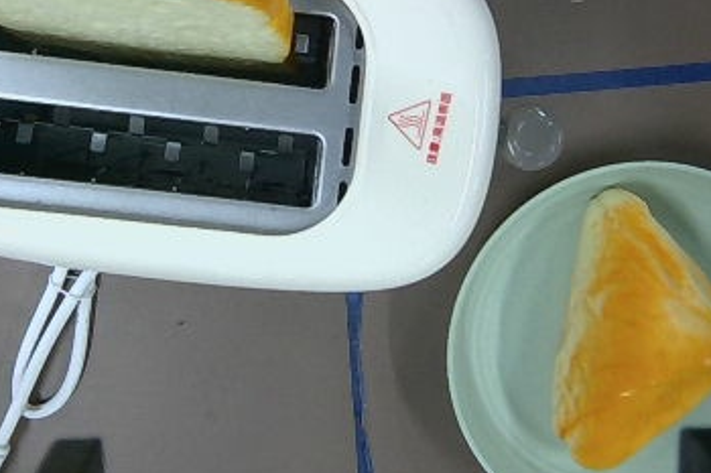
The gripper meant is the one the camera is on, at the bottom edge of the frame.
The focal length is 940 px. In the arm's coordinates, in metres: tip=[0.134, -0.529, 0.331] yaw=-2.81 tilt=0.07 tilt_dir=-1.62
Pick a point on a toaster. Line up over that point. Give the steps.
Toaster: at (326, 171)
Going straight down, the gripper lands at: (339, 255)
Error right in the image ≈ -0.004 m
Error up in the image ≈ 0.029 m
Image right, in the arm's axes = (cos(yaw), sin(yaw)) = (cos(-2.81), sin(-2.81)) = (-0.946, -0.326)
Image up, in the arm's axes = (-sin(yaw), cos(yaw)) = (0.326, -0.946)
Move = error right × image right + error up × image up = -0.004 × (-0.946, -0.326) + 0.029 × (0.326, -0.946) = (0.013, -0.026) m
Goal = tip + move = (0.134, -0.529) + (0.013, -0.026) = (0.147, -0.555) m
Length of the move = √(0.013² + (-0.026)²) = 0.029 m
Lined up before moving (within 0.02 m)? 0.029 ≥ 0.02, so no
